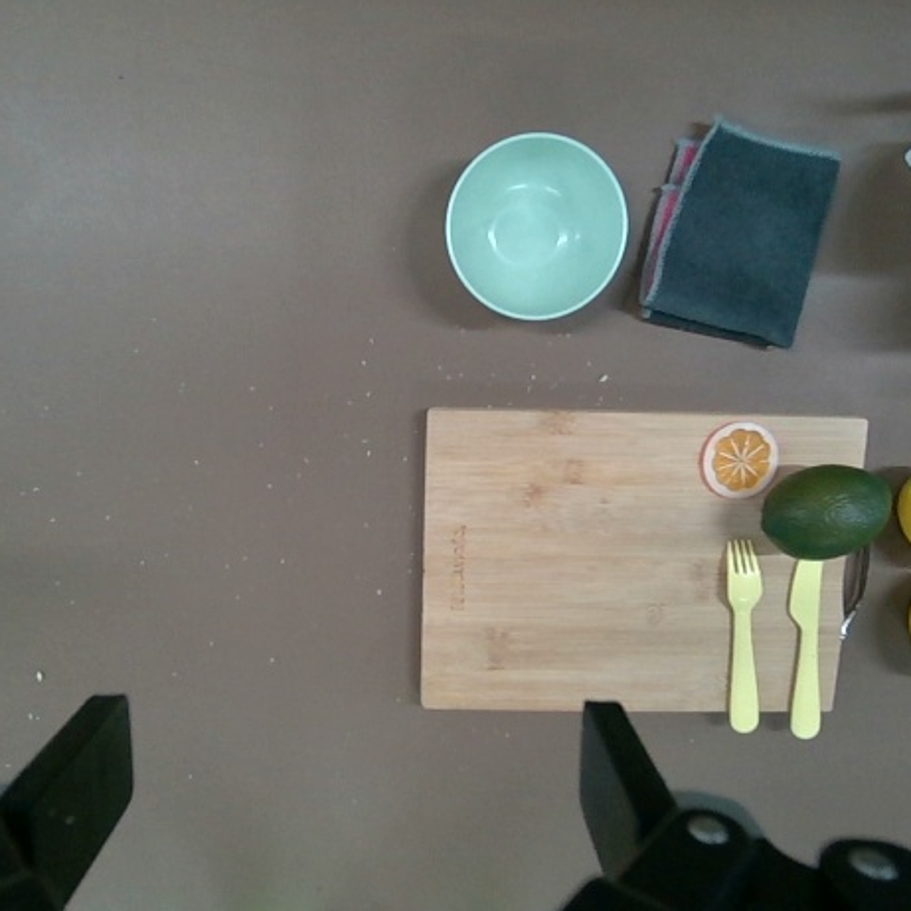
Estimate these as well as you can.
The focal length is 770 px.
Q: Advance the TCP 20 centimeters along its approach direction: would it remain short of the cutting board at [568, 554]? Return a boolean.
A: true
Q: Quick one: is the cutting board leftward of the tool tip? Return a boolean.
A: false
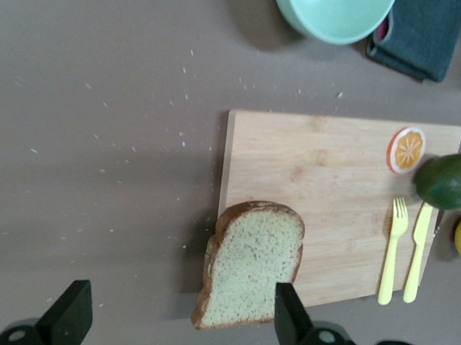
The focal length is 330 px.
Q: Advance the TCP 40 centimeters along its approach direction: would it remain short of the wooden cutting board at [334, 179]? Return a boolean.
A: false
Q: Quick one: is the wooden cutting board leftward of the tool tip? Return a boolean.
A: false
